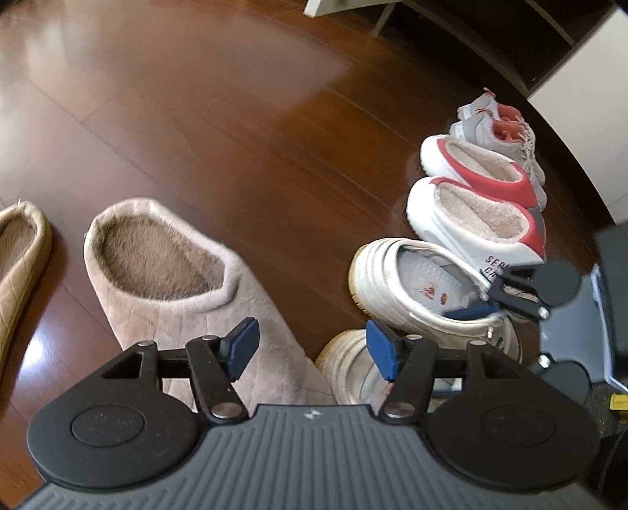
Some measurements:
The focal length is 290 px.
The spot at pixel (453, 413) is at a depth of 55 millimeters.
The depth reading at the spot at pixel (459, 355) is 90 millimeters.
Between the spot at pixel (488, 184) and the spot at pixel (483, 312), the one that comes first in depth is the spot at pixel (483, 312).
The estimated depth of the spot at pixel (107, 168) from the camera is 230 millimeters.
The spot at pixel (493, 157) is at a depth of 331 millimeters.
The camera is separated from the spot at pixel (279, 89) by 339 millimeters.
